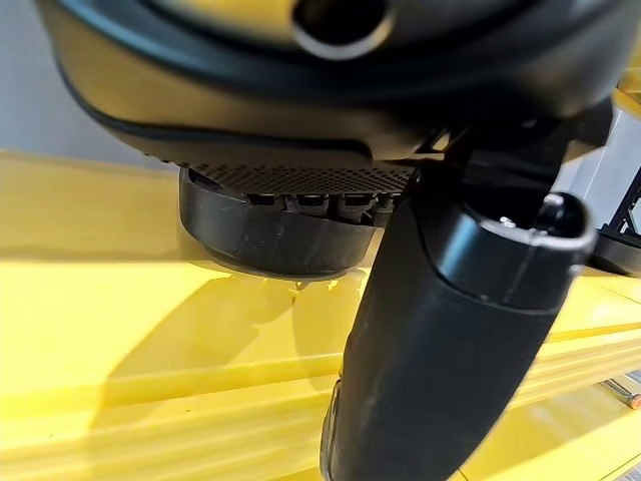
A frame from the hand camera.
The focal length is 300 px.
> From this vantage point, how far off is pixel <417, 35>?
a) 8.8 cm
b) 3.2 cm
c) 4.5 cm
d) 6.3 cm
c
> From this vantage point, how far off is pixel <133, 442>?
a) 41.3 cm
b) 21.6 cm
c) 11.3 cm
c
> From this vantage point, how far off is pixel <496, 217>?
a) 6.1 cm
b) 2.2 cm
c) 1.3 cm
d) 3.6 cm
a
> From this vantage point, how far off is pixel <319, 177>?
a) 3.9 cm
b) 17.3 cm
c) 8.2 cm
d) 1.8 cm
c
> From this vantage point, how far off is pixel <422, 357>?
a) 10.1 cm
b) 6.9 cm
b
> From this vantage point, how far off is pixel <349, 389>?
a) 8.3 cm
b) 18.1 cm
a
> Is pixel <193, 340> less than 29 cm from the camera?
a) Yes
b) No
a
